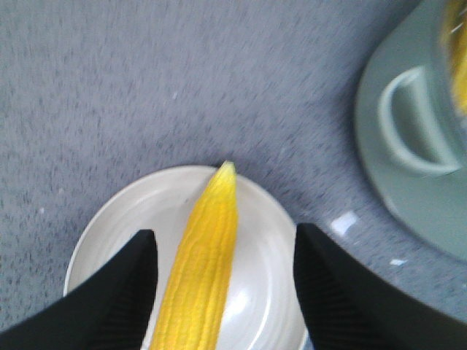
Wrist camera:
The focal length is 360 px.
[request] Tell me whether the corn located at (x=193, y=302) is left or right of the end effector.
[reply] Left
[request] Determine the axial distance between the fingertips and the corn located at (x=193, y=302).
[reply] 9.9cm
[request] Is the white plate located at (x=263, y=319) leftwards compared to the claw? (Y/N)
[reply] N
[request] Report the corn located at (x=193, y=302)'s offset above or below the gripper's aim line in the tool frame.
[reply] 11.4cm down
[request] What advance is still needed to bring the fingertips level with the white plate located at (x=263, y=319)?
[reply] 12.6cm
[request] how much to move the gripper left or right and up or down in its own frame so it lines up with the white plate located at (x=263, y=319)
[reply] 3.4cm to the right, 15.8cm down
